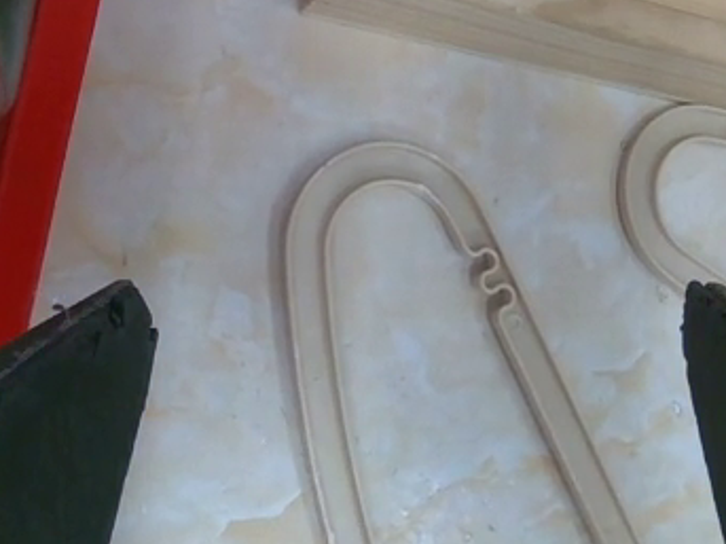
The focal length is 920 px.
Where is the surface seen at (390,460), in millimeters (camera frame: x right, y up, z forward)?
(10, -66, 332)

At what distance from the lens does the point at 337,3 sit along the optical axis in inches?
12.02

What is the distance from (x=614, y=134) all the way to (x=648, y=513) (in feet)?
0.497

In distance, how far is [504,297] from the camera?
0.346 metres

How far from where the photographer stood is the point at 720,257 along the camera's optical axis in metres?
0.379

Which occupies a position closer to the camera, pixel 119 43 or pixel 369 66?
pixel 119 43

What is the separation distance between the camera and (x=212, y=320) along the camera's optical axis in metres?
0.313

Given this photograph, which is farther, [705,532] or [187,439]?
[705,532]

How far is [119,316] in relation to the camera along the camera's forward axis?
0.453 feet

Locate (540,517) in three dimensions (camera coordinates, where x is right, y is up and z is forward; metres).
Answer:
(0.067, -0.092, 0.351)

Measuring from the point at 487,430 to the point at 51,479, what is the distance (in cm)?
24.8

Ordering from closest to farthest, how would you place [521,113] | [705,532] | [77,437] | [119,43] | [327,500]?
[77,437] < [119,43] < [327,500] < [521,113] < [705,532]

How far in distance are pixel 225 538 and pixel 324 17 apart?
0.182m

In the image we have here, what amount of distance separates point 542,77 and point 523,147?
30mm

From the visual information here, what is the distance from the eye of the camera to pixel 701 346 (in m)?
0.138

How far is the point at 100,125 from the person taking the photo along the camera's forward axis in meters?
0.302

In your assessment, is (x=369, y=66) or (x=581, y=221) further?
(x=581, y=221)

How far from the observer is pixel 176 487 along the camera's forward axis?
30.9cm

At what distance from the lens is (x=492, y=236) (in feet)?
1.131

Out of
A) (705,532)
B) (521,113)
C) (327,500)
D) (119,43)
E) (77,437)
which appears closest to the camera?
(77,437)

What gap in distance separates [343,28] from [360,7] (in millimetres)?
21

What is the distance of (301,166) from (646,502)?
0.625ft

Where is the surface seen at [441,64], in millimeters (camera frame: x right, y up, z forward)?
(30, 79, 340)
